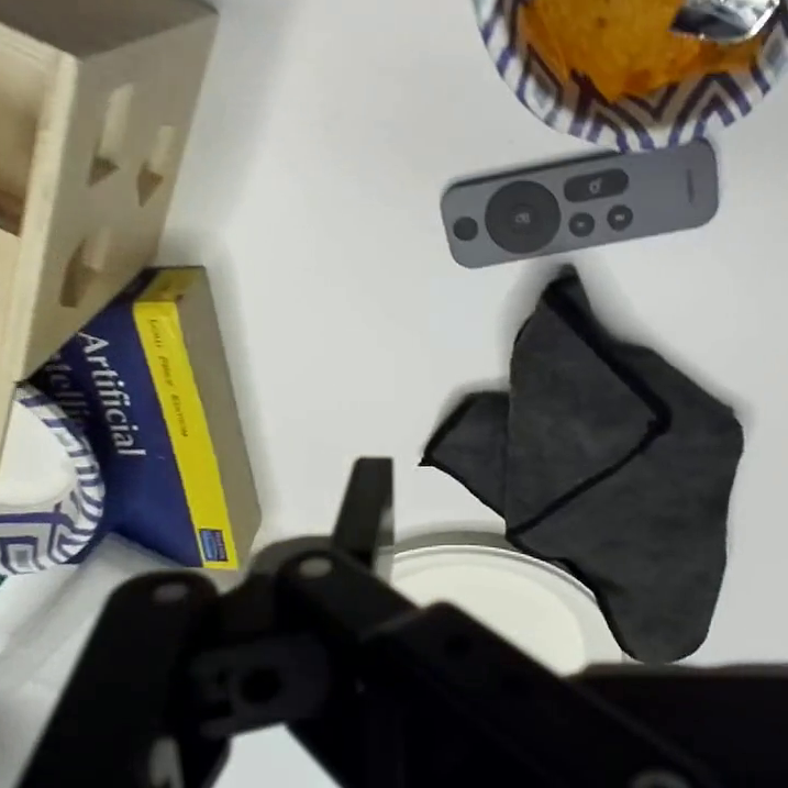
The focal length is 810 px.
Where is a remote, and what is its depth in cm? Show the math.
Location: (580, 202)
Opposite edges: (444, 229), (718, 176)
Size in the image = sqrt((718 - 444)^2 + (229 - 176)^2) = 279 px
Physical size: about 14.2 cm
Distance = focal length * physical size / size in the image = 810 * 14.2 / 279 = 41.2 cm
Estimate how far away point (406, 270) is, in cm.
45.0
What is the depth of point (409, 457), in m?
0.517
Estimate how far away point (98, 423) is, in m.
0.463
